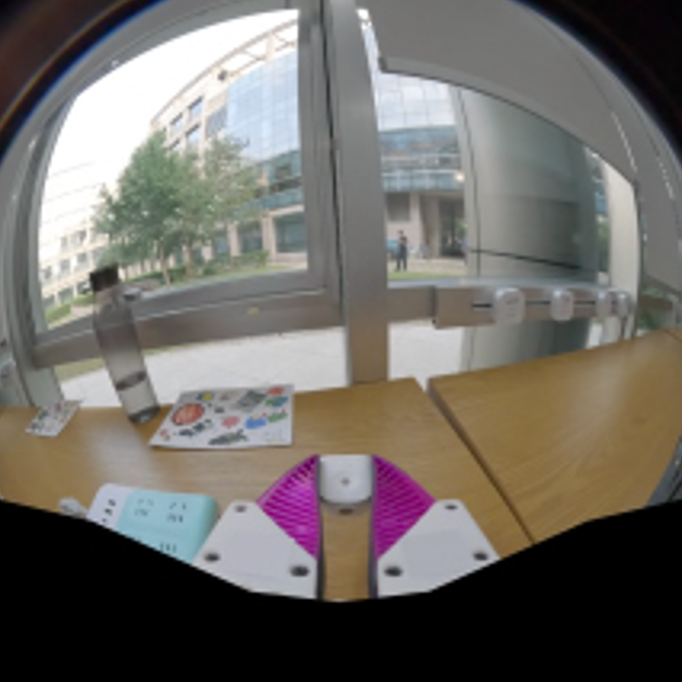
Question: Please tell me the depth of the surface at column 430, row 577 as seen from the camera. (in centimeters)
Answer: 5.3cm

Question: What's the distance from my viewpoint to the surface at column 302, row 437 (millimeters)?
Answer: 341mm

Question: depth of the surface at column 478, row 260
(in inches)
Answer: 47.4in

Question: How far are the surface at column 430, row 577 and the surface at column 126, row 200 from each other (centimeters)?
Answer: 66.4cm

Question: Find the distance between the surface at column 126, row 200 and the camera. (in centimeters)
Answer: 37.7cm

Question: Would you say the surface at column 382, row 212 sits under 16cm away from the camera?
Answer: nope

